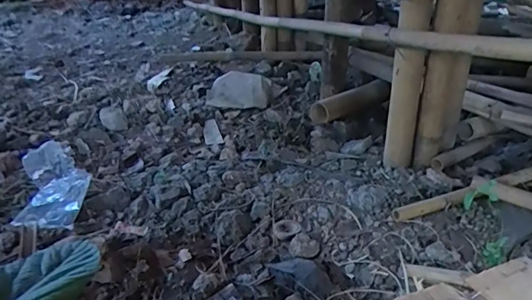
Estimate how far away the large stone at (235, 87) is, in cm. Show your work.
Edges: (207, 92), (272, 95)
Real span ≈ 27.3 cm
Span in pixels = √((272 - 207)² + (95 - 92)²) = 65 px
Focal length ≈ 460 px
Depth = focal length · real span / span in pixels = 460 · 27.3 / 65 = 193.2 cm
